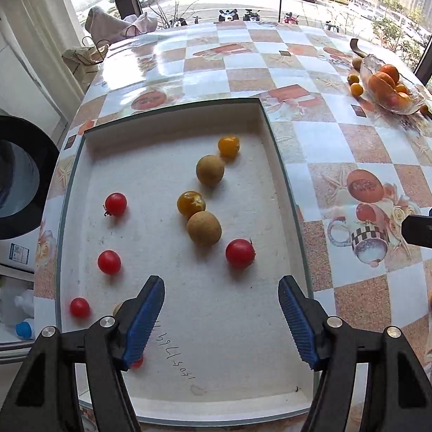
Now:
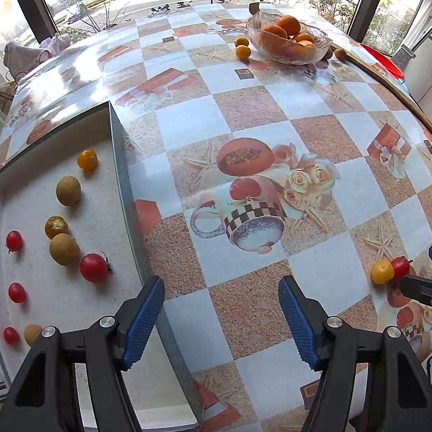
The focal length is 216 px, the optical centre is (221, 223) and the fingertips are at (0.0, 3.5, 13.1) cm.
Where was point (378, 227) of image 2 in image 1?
out of view
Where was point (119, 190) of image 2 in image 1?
[283, 185]
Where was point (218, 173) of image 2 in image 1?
[348, 195]
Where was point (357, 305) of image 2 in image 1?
[419, 320]
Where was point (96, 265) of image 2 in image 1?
[245, 251]
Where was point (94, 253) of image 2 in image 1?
[245, 240]
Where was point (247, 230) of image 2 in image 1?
[365, 246]
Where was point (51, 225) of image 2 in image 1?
[191, 200]
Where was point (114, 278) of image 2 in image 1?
[254, 267]
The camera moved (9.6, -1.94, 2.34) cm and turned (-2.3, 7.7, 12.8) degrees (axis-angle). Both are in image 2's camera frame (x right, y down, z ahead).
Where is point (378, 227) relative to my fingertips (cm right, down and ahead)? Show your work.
In image 1: out of view, so can't triangulate
Depth ≈ 17.0 cm
Right of the camera ≈ 15.4 cm
Down from the camera ≈ 0.4 cm
Offset = (right, down, depth) − fingertips = (15.4, 0.4, 17.0) − (0.0, 3.5, 13.1) = (15.4, -3.1, 3.9) cm
Is that point where the fingertips would close? no
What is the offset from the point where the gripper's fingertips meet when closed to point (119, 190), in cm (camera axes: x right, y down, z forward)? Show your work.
In image 1: (283, 185)
Lens distortion: too large to triangulate
Depth ≈ 14.1 cm
Right of the camera ≈ -7.3 cm
Down from the camera ≈ -2.4 cm
Offset = (right, down, depth) − fingertips = (-7.3, -2.4, 14.1) − (0.0, 3.5, 13.1) = (-7.3, -5.9, 1.0) cm
Is that point where the fingertips would close? no
